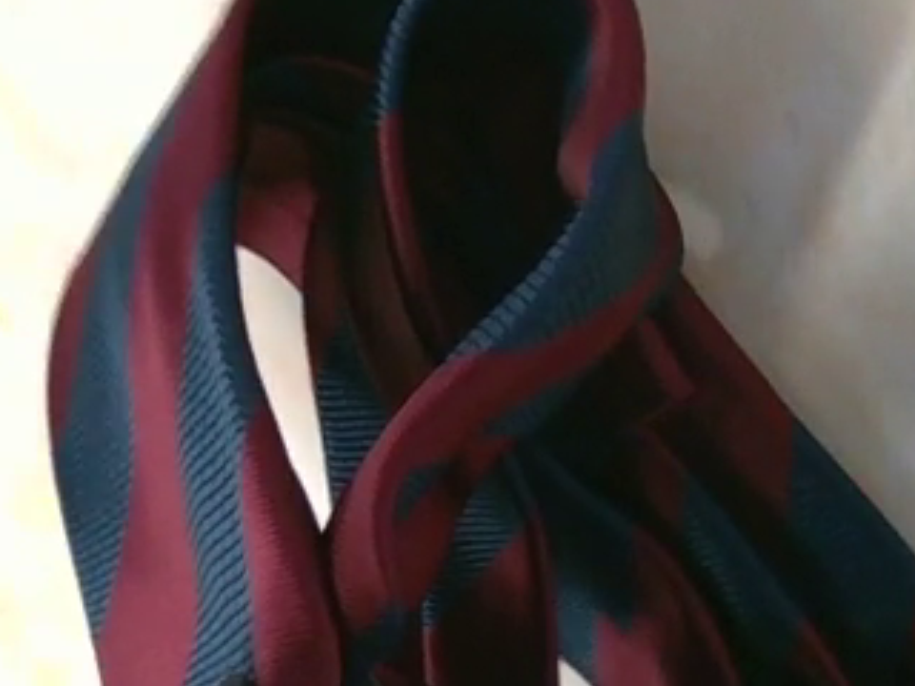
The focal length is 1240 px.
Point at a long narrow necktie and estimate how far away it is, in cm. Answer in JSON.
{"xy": [599, 513], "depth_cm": 16.5}
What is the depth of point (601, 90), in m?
0.135
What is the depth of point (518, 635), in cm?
15.7
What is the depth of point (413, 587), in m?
0.131
